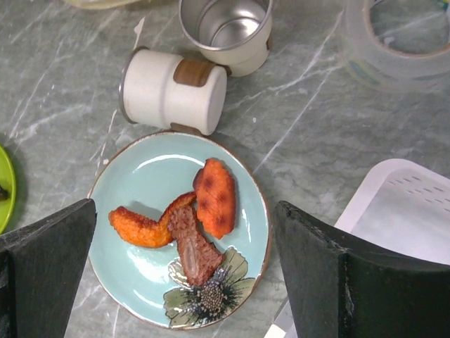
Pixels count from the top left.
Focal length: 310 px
> which way does the light blue plate seen at (x=149, y=172) need to move to get to the metal cup seen at (x=226, y=24)? left or right?
right
> Considering the location of the white cup seen at (x=171, y=86), what displacement along the camera's left/right, up/down and forward/back would the metal cup seen at (x=226, y=24) need to reach it? I need it in centimeters.
left: 5.3 cm / down: 7.8 cm / back: 5.1 cm
> which way does the light blue plate seen at (x=149, y=172) move in the image to get to the white cup seen at (x=171, y=86), up or down?
up
